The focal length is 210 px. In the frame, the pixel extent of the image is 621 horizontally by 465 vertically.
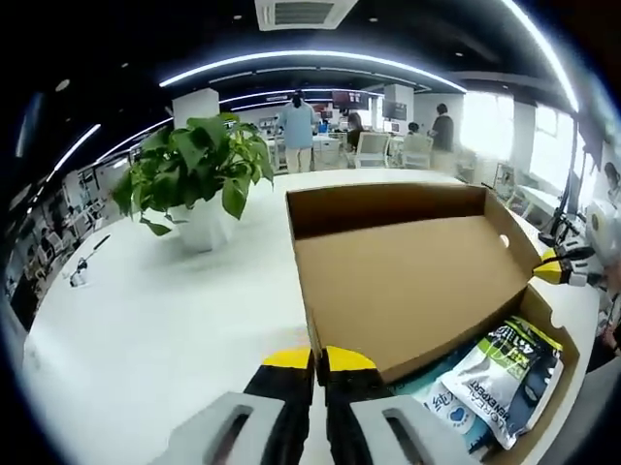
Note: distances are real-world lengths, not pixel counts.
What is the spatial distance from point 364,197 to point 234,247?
321mm

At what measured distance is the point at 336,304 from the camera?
0.169 meters

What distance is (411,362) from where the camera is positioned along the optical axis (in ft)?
0.447

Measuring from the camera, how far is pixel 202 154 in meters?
0.255

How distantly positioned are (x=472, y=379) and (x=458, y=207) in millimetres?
232

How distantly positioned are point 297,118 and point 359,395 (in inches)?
105.76

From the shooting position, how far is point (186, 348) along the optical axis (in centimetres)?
22.4

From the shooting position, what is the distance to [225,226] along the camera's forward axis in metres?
0.428

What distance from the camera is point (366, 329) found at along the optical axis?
0.154 m

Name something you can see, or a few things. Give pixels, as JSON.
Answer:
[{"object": "ceiling air-conditioning cassette", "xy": [303, 12]}]

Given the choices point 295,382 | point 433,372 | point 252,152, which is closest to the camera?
point 295,382

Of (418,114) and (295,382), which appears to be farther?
(418,114)

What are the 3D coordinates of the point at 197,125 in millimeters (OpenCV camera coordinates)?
(-202, -210, 242)

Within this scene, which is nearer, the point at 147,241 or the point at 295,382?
the point at 295,382

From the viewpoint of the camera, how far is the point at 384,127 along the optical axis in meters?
2.925

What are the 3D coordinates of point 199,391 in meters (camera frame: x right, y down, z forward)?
(-0.148, 0.171, 0.175)

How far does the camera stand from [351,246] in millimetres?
213

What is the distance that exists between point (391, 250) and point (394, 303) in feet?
0.207
